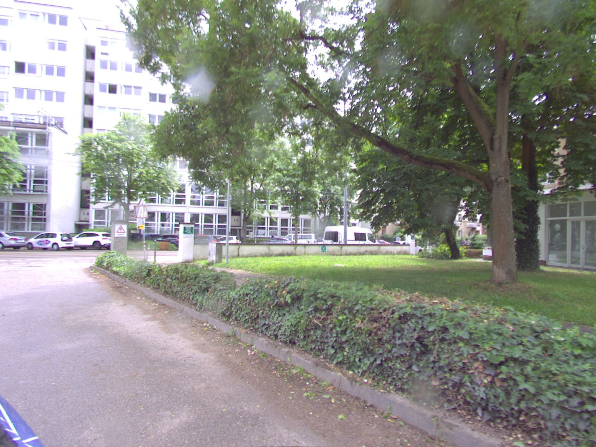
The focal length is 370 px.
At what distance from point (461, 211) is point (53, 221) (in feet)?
129

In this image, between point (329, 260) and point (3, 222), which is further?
point (3, 222)

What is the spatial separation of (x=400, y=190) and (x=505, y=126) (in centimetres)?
484

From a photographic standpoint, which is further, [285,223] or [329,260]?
[285,223]

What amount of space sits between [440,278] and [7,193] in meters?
42.0

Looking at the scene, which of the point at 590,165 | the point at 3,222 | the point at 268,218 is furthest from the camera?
the point at 268,218

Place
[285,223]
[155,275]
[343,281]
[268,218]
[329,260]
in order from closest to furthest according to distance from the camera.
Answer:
1. [155,275]
2. [343,281]
3. [329,260]
4. [268,218]
5. [285,223]

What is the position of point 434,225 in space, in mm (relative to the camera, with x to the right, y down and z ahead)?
(4584, 81, 12508)

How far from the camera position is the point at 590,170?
1204cm

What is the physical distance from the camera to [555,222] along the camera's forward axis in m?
21.3

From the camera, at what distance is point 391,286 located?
28.9 ft

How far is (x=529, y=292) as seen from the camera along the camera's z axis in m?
7.79

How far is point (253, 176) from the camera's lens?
14.1m

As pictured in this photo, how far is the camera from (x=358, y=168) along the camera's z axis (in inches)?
684

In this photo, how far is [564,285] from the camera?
908 centimetres

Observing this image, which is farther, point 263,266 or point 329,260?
point 329,260

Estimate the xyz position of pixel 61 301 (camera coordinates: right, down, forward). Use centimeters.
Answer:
(-502, 161, 785)

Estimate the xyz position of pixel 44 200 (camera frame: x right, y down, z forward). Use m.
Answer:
(-25.37, -2.23, 36.92)

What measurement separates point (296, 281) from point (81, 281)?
663cm

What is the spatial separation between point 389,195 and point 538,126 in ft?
17.1

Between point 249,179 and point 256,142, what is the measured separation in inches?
288

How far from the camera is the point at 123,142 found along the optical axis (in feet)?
110

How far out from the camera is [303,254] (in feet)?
72.8
